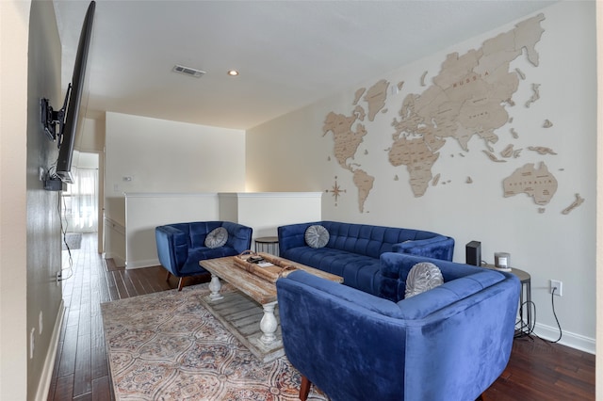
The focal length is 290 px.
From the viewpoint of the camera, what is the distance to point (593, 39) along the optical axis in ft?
7.07

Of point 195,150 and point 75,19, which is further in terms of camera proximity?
point 195,150

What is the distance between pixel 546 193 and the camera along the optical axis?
7.82 feet

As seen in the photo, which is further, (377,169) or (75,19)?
(377,169)

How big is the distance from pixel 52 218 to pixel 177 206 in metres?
2.85

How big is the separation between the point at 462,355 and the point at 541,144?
212 cm

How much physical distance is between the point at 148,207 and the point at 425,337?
480cm

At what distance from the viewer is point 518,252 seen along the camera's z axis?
2561mm

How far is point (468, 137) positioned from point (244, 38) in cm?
241

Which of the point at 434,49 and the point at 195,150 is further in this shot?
the point at 195,150

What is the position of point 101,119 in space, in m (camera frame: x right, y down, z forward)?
(-3.86, -1.57, 5.58)

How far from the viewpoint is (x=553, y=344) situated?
231cm

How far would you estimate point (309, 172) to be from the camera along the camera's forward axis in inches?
196

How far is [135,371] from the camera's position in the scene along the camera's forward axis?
191cm

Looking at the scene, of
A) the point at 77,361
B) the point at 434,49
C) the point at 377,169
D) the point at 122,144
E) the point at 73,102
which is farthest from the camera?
the point at 122,144

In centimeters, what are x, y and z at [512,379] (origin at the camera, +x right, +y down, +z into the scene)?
(135, 115, 186)

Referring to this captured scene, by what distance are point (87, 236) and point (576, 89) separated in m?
10.7

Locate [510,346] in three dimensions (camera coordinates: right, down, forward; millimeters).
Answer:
(1133, 796, 1572)

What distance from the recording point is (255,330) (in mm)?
2396

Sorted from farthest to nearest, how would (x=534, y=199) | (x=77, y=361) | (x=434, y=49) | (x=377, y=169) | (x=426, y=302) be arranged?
(x=377, y=169) → (x=434, y=49) → (x=534, y=199) → (x=77, y=361) → (x=426, y=302)

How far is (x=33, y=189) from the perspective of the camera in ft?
4.88

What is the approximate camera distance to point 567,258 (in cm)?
229

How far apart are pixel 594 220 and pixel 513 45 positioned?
1.60 m
